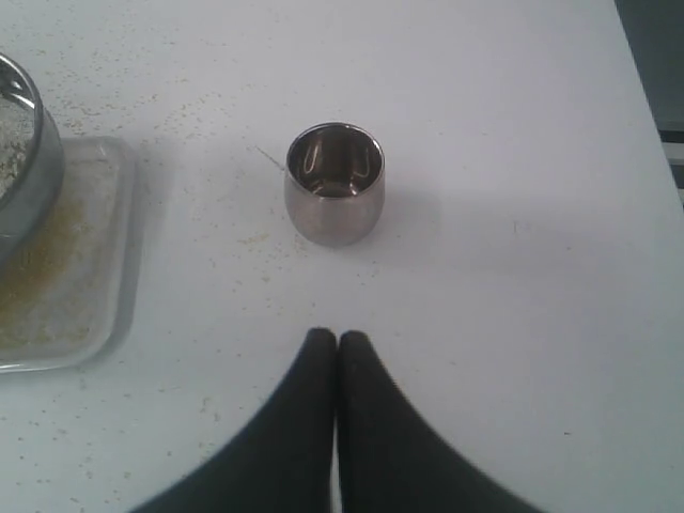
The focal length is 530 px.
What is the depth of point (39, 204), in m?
0.372
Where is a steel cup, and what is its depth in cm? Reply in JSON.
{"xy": [333, 183], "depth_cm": 42.3}
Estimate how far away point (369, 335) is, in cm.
37.8
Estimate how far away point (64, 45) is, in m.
0.533
